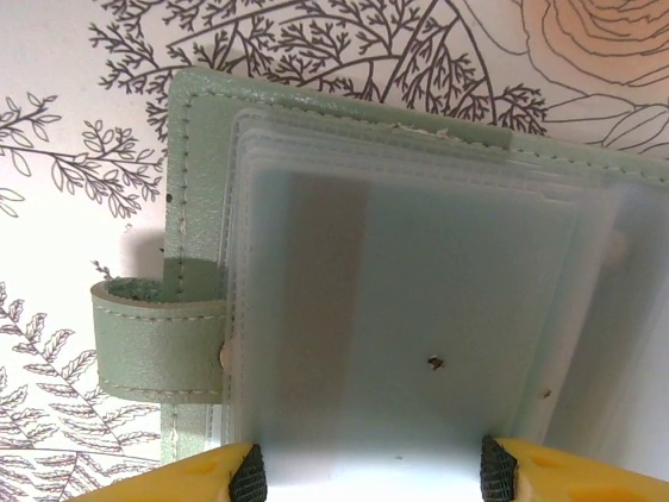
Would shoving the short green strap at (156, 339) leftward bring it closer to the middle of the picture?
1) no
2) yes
1) no
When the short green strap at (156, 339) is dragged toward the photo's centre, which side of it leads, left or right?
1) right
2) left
1) right
